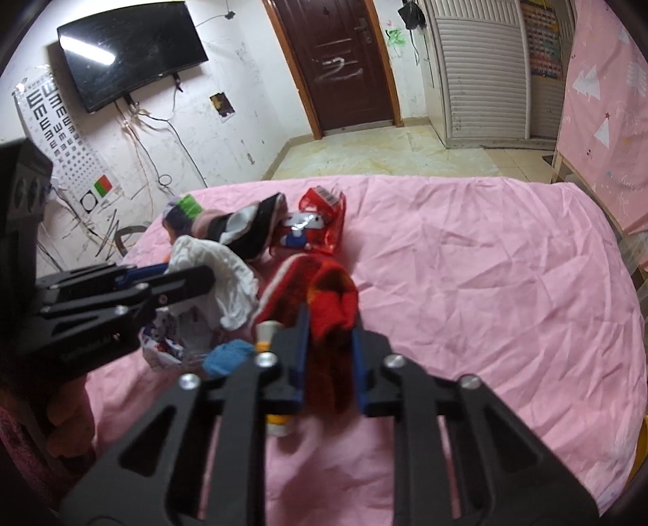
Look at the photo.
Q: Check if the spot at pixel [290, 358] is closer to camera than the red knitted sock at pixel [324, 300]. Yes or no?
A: yes
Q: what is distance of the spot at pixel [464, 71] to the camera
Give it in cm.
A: 115.7 cm
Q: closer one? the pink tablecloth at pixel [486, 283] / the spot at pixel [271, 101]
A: the pink tablecloth at pixel [486, 283]
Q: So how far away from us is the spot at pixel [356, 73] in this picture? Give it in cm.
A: 183.8 cm
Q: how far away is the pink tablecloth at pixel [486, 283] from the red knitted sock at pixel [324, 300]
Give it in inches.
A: 3.8 in
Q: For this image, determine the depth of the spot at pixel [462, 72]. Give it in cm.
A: 116.7 cm
